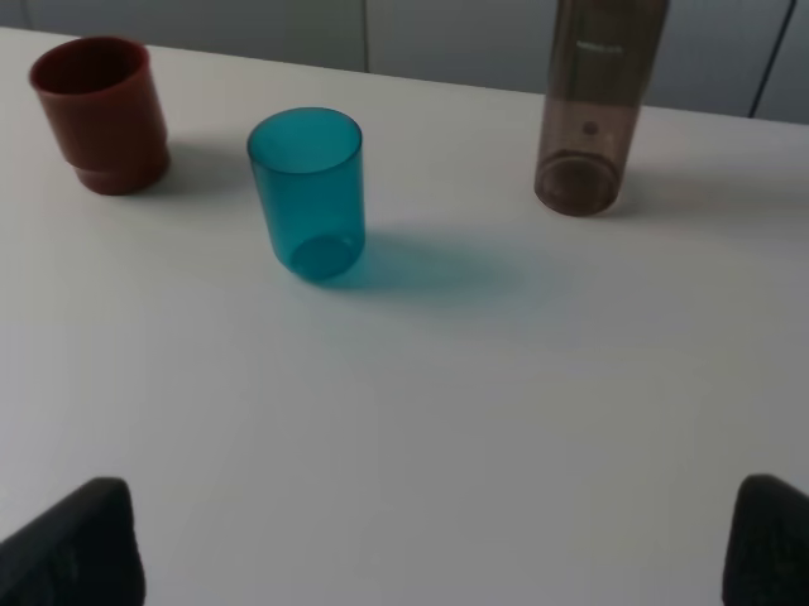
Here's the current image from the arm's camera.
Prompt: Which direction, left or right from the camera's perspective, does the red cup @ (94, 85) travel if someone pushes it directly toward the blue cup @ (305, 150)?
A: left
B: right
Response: B

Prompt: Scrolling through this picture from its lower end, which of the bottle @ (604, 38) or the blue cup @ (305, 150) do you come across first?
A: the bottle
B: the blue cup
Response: B

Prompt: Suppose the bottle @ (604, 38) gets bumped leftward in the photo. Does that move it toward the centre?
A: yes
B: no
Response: A

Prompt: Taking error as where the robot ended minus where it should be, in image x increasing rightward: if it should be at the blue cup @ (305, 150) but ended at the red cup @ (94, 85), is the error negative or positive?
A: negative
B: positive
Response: A

